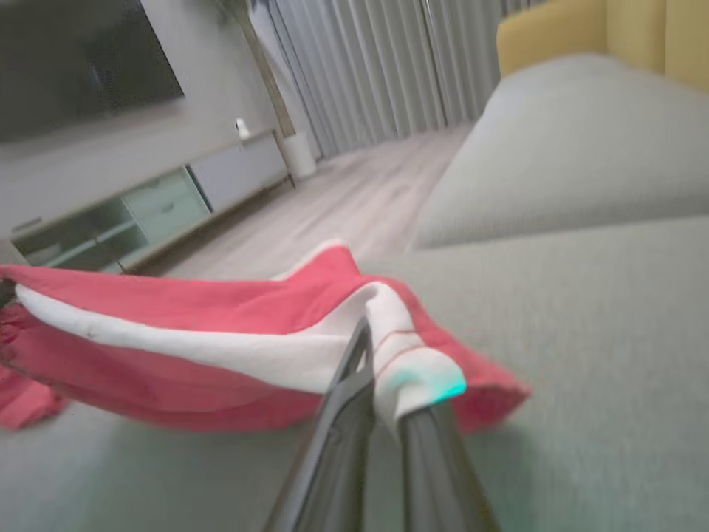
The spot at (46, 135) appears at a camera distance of 202.3 cm.
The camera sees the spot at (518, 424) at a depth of 16.8 cm.
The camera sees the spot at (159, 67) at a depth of 255.2 cm.
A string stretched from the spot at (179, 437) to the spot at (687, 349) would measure 31.8 cm.
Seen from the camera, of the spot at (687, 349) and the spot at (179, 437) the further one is the spot at (179, 437).
